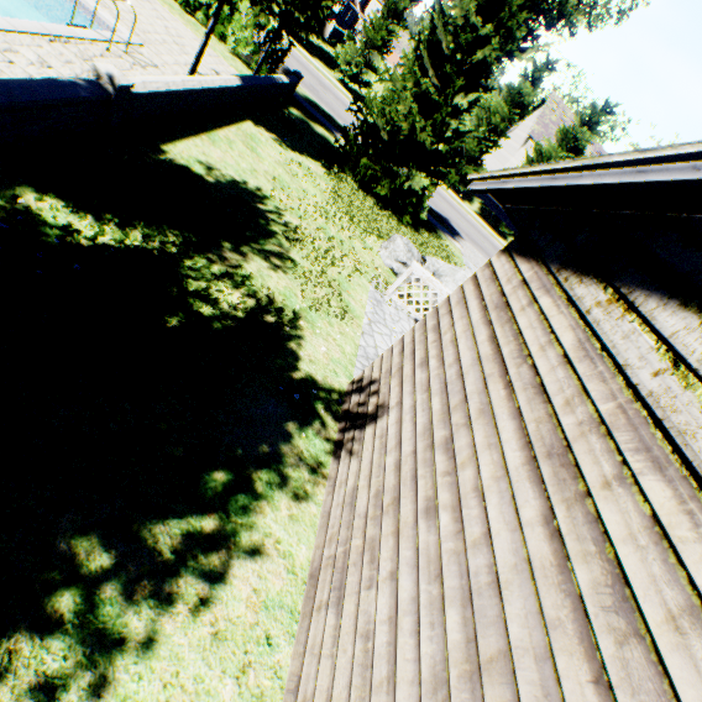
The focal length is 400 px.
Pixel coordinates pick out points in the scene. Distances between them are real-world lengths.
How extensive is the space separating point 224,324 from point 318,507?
2889 mm

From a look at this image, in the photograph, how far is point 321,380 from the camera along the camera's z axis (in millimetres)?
6478

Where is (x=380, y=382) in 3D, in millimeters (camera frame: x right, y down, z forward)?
(408, 454, 5755)

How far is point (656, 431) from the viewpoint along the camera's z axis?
228 centimetres

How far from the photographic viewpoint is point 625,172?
10.1ft

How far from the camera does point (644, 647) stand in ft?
5.83

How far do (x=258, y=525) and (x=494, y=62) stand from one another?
46.2ft

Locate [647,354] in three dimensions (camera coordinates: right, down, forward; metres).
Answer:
(1.90, 0.02, 2.63)

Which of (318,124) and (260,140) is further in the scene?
(318,124)

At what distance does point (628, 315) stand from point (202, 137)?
9.57 m

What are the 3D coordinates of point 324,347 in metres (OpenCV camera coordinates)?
(-0.49, -0.06, 7.01)

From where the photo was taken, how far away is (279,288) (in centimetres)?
734

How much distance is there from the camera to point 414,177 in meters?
14.2

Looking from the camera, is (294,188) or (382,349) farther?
(294,188)

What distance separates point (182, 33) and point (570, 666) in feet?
58.4

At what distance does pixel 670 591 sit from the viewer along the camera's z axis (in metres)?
1.82

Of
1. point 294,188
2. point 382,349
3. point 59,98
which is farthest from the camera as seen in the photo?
point 294,188

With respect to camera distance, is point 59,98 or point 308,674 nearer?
point 308,674

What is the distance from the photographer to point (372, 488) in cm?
424

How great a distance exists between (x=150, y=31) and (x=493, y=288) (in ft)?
42.9

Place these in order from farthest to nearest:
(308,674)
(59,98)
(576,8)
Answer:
(576,8), (59,98), (308,674)

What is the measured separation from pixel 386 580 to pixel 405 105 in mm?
14564

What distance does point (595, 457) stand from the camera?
248 centimetres
